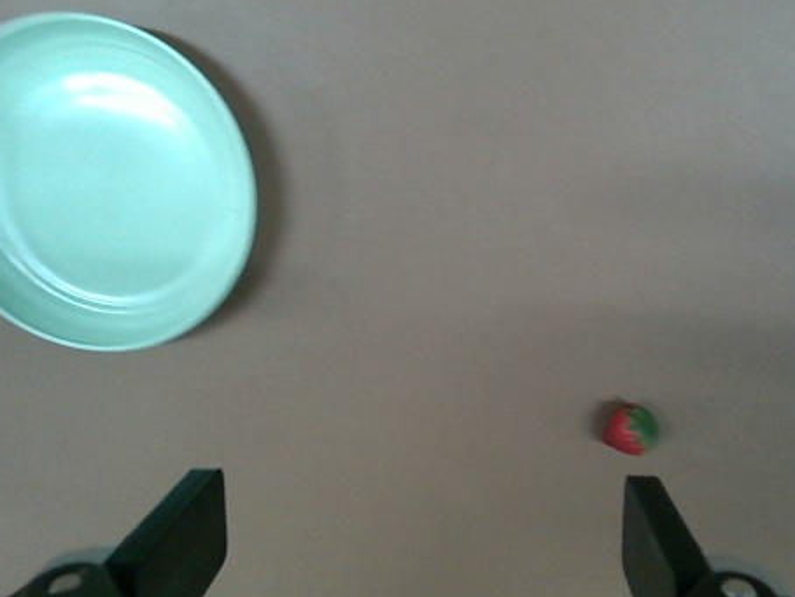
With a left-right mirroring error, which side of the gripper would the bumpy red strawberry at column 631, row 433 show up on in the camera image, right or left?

Left.

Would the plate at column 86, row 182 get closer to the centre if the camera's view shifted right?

No.

